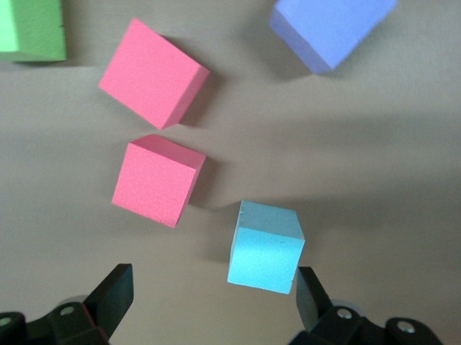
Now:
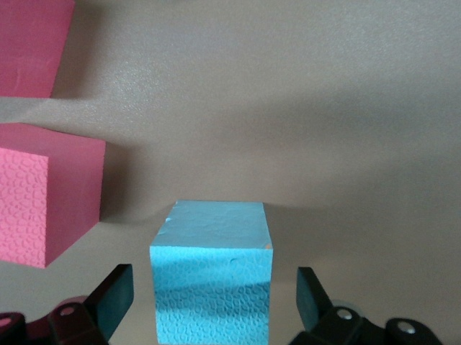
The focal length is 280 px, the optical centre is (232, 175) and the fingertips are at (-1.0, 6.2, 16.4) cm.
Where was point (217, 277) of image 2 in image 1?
[270, 250]
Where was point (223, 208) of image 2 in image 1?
[273, 210]
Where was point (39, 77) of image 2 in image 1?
[178, 115]
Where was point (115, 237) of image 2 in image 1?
[198, 215]
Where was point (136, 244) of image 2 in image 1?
[211, 222]
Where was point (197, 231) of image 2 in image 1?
[261, 223]
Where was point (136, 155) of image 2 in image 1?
[221, 166]
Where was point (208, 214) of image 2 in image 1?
[264, 213]
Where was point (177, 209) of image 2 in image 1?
[244, 206]
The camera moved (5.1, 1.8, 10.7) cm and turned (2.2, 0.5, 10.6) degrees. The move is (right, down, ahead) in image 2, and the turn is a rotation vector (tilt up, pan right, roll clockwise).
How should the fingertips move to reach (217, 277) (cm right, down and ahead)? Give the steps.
In image 1: (270, 250)
Lens distortion: small
Corrected for the turn = (270, 250) rotated by (-2.2, -0.5, -10.6) degrees = (282, 253)
Shift in x = 282 − 217 = 65 px
Pixels from centre = 282 − 232 = 50 px
Depth = (focal length × move right − pixels from centre × move ahead) / shift = (280 × 5.1 − 50 × 10.7) / 65 = (1428 − 535) / 65 = 893 / 65 = 13.7 cm
Right of the camera = (x − centre x) × depth / focal length = (217 − 232) × 13.7 / 280 = -0.7 cm
Down from the camera = (y − centre y) × depth / focal length = (277 − 175) × 13.7 / 280 = 5.0 cm
Offset = (right, down, depth) − fingertips = (-0.7, 5.0, 13.7) − (-1.0, 6.2, 16.4) = (0.3, -1.2, -2.7) cm
Between the fingers? maybe
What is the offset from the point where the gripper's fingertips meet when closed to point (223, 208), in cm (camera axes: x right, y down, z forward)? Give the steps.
In image 1: (273, 210)
Lens distortion: small
Corrected for the turn = (273, 210) rotated by (-2.2, -0.5, -10.6) degrees = (277, 213)
Shift in x = 277 − 223 = 54 px
Pixels from centre = 277 − 232 = 45 px
Depth = (focal length × move right − pixels from centre × move ahead) / shift = (280 × 5.1 − 45 × 10.7) / 54 = (1428 − 481.5) / 54 = 946.5 / 54 = 17.5 cm
Right of the camera = (x − centre x) × depth / focal length = (223 − 232) × 17.5 / 280 = -0.6 cm
Down from the camera = (y − centre y) × depth / focal length = (208 − 175) × 17.5 / 280 = 2.1 cm
Offset = (right, down, depth) − fingertips = (-0.6, 2.1, 17.5) − (-1.0, 6.2, 16.4) = (0.4, -4.1, 1.1) cm
Between the fingers? no
